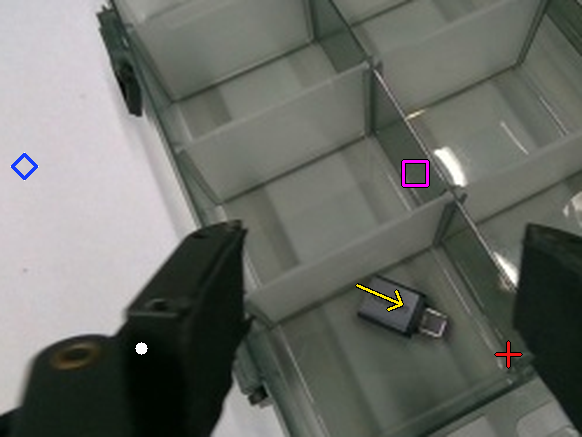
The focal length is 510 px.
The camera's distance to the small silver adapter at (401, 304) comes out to 155 mm.
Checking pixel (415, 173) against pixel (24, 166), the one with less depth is pixel (415, 173).
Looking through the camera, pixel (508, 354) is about 150 mm away.
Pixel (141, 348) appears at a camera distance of 69 mm.
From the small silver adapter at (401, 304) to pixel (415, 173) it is 41 mm.
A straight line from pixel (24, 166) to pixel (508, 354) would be 189 mm long.
